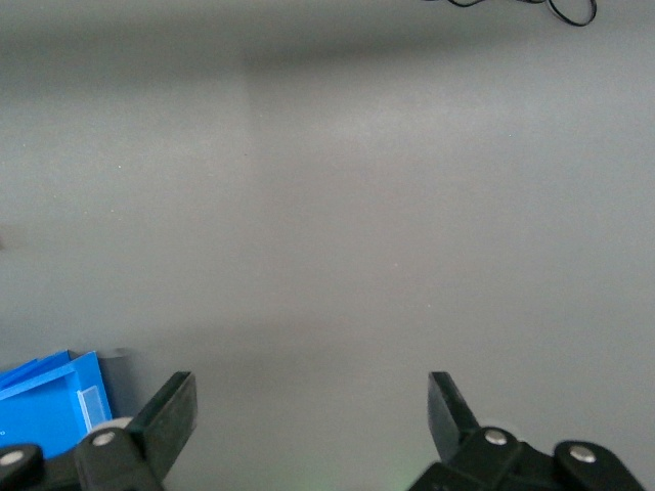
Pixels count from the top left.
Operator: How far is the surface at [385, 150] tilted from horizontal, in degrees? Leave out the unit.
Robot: 0
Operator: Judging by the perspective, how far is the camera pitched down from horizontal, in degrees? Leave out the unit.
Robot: 82
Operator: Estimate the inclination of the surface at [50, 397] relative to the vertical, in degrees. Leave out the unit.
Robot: 88
